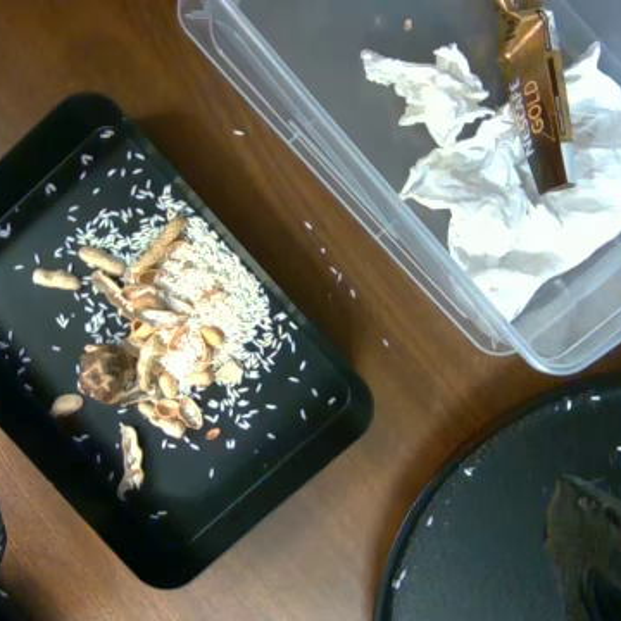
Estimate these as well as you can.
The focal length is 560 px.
Describe the move, relative to the hand, that would put the fingertips at the brownish wrapper scrap. A rough figure will do.
It needs 151 mm to the right, 56 mm up and 291 mm forward.
